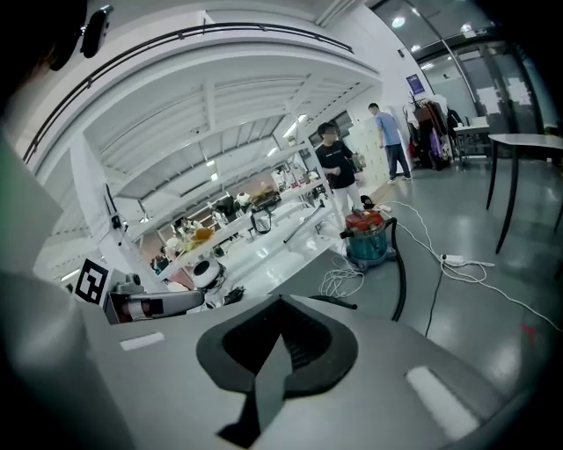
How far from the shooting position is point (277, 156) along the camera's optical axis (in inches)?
46.42

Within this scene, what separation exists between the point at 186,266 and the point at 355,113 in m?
5.48

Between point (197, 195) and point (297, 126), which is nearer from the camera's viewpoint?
point (197, 195)

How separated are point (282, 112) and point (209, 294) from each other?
1941mm

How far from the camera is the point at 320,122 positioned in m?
4.26

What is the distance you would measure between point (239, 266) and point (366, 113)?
4.87 meters

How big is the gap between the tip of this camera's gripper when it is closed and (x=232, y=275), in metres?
1.26

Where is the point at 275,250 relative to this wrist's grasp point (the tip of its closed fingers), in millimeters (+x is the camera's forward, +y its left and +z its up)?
(1158, 51, -174)

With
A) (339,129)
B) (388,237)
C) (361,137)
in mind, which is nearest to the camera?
(388,237)

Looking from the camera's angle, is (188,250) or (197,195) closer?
(197,195)

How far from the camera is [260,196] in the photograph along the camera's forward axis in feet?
3.93

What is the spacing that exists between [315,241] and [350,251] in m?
0.86

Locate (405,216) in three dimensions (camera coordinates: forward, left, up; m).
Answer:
(1.227, -1.459, 0.117)

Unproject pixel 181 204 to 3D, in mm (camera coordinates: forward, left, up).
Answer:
(896, 787, 175)

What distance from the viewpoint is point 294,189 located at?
4.607 feet

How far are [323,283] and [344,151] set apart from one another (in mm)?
1722

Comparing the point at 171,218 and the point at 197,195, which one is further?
the point at 171,218

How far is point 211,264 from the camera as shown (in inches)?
44.42

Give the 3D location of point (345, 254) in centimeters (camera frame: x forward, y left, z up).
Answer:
(126.9, -64.8, -28.5)

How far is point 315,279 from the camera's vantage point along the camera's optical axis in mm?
1165

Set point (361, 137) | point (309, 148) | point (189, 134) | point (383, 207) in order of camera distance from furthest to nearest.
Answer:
point (361, 137), point (189, 134), point (383, 207), point (309, 148)

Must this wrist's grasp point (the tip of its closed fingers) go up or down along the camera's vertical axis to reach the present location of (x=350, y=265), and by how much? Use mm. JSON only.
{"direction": "down", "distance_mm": 301}

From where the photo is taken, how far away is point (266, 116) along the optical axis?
1.09 metres

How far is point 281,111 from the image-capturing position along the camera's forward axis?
114.0 cm

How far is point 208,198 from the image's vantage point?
1486mm

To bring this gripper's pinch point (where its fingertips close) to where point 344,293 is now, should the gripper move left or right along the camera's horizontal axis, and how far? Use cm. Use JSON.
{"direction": "right", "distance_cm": 46.9}

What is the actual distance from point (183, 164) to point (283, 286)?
1.67 meters
